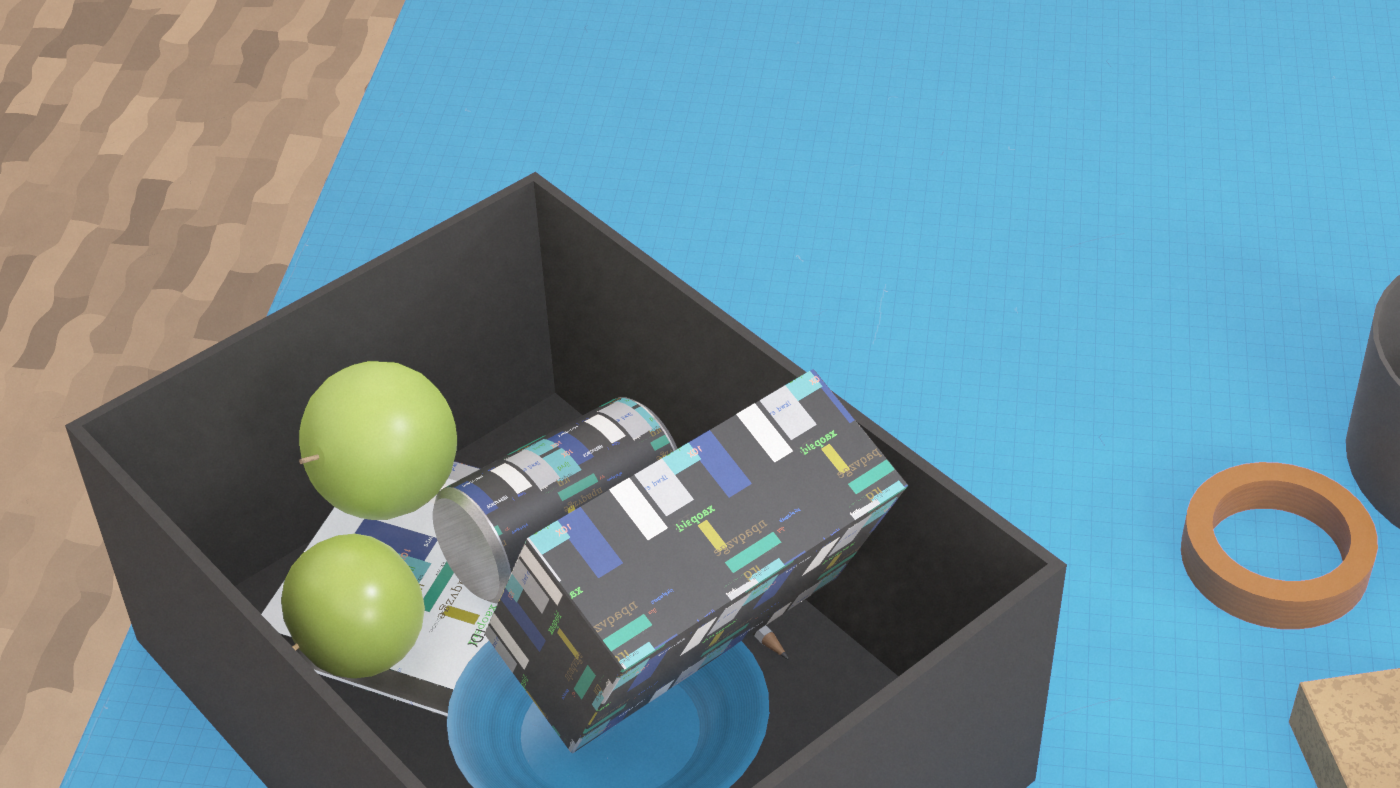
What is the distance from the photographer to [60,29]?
9.345ft

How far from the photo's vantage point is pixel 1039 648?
1.004 metres

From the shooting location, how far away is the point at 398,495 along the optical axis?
1.053 metres

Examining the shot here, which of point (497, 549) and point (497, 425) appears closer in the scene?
point (497, 549)

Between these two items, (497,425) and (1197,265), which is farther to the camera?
(1197,265)

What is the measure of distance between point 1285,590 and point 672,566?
39.8cm

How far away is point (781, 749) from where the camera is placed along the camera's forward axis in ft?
3.631

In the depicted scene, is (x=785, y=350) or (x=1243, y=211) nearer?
(x=785, y=350)

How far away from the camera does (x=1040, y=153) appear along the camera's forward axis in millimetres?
1468

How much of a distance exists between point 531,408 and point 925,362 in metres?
0.248

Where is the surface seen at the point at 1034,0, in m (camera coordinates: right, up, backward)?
(0.255, 0.300, -1.603)

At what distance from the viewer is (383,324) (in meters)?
1.166

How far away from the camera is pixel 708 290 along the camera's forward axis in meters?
1.374

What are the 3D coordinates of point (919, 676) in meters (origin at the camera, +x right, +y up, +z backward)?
(0.097, -0.125, -0.929)

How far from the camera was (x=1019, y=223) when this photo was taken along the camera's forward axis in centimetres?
141.4

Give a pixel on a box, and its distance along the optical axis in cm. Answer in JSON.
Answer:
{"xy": [689, 557], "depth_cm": 93.6}

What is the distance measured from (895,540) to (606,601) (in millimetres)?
211

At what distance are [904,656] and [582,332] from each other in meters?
0.274
